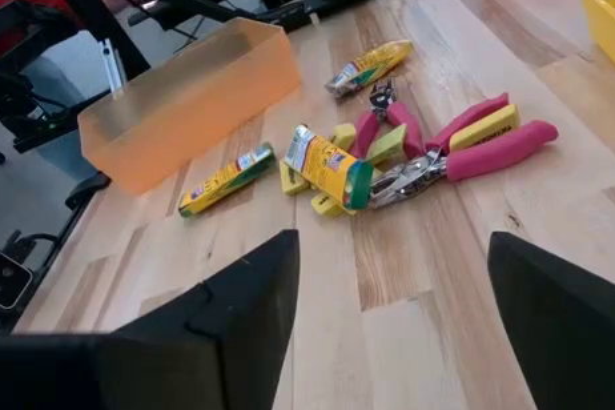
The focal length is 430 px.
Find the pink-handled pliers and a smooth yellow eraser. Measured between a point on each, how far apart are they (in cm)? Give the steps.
Pink-handled pliers: at (497, 153), depth ≈ 28.6 cm
Smooth yellow eraser: at (501, 121), depth ≈ 30.5 cm
Gap across the image ≈ 2.5 cm
Depth gap = 30.5 - 28.6 = 1.9 cm
Straight-line distance = √(gap across the image² + depth gap²) = √(2.5² + 1.9²) = 3.1 cm
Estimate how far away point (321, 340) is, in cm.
24.6
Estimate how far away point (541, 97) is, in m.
0.331
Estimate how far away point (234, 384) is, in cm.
6.5
